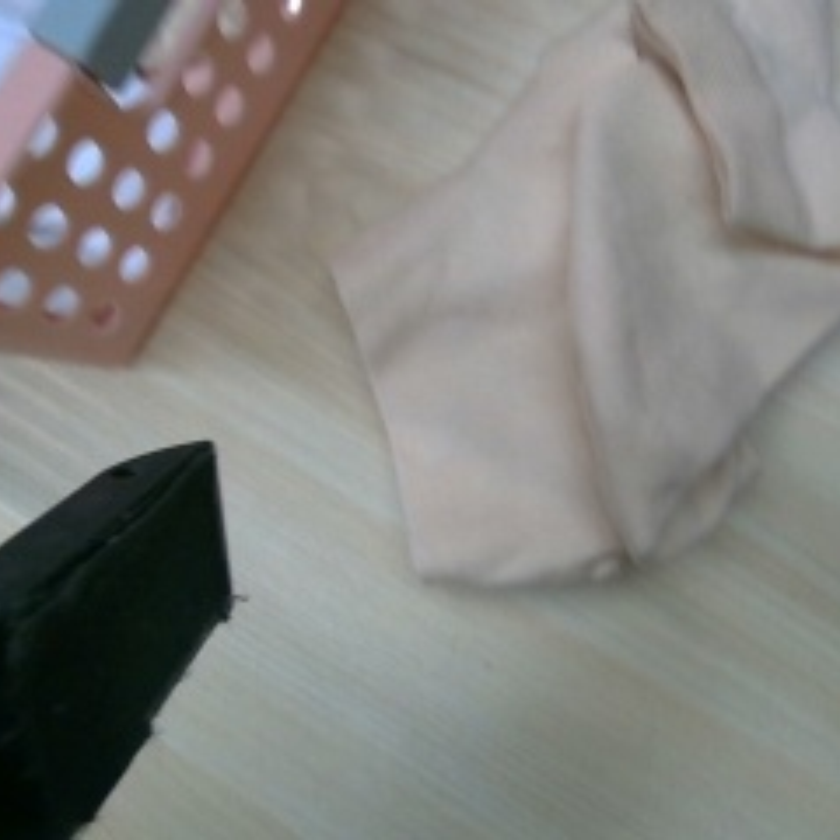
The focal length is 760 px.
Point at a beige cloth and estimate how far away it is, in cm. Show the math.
Pixel: (589, 299)
Edge pixels: (547, 56), (700, 536)
Apparent size = √((700 − 547)² + (536 − 56)²) = 504 px
Physical size ≈ 13.1 cm
Depth = focal length × physical size ÷ apparent size = 760 × 13.1 ÷ 504 = 19.8 cm
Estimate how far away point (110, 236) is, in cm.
17.1
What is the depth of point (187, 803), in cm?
19.8
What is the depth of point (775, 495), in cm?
18.7
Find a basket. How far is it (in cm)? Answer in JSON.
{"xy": [33, 267], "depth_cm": 15.5}
